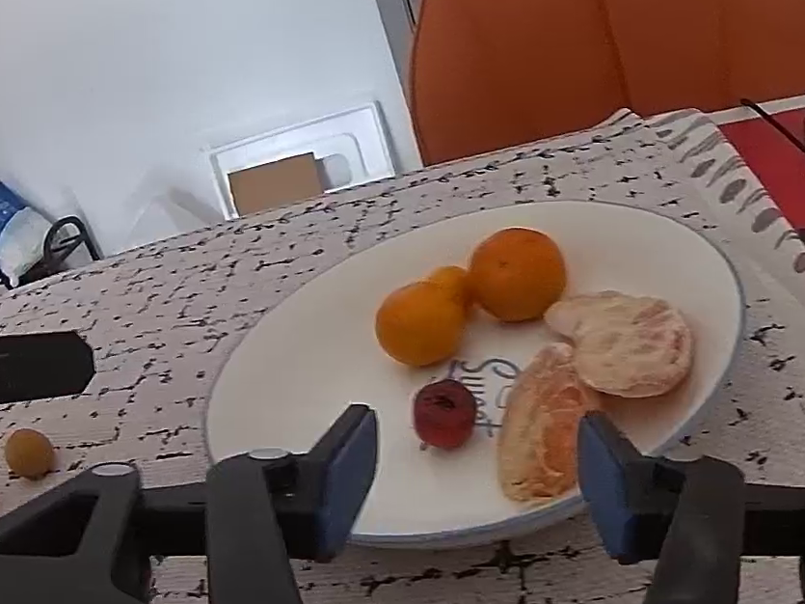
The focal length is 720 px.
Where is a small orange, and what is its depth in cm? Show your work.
Position in the image: (514, 268)
Edges: (469, 281), (565, 269)
Span in the image = sqrt((565 - 469)**2 + (281 - 269)**2) = 97 px
Real span ~ 4.2 cm
Distance = focal length * real span / span in the image = 720 * 4.2 / 97 = 31.2 cm
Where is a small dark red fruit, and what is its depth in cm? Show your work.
Position in the image: (444, 407)
Edges: (444, 379), (444, 449)
Span in the image = 449 - 379 = 70 px
Real span ~ 2.5 cm
Distance = focal length * real span / span in the image = 720 * 2.5 / 70 = 25.7 cm
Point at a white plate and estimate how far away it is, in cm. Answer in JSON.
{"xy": [310, 360], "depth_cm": 31.2}
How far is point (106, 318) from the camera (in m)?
0.465
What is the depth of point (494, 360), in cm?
30.4
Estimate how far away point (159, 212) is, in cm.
171.6
